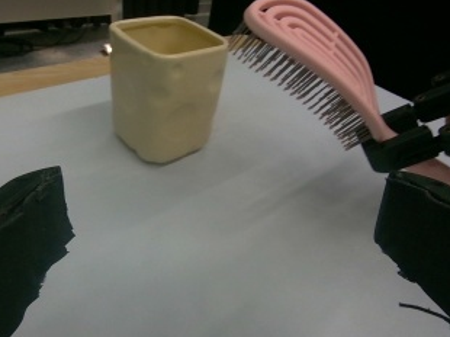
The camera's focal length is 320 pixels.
Query: Which of the cup or the pink hairbrush could a straight wire from the camera reach using the shorter length?
Result: The pink hairbrush.
Query: Using screen coordinates where y increases downward, is the dy needed to move a cursor from the pink hairbrush to the cup positive or negative?
Result: Positive.
Query: Which side of the photo, bottom or top, should a crop start from so that the pink hairbrush disappears before the cup?
Result: Top.
Query: If the photo were rotated 180 degrees, which side of the pink hairbrush would the cup be on, right or left?
Result: Right.
Query: Sweeping across the image from its left edge, which of the cup or the pink hairbrush would the gripper draw level with first?
Result: The cup.
Query: With depth measured from the camera, does `depth(the cup) < depth(the pink hairbrush)` hold?
Result: No.
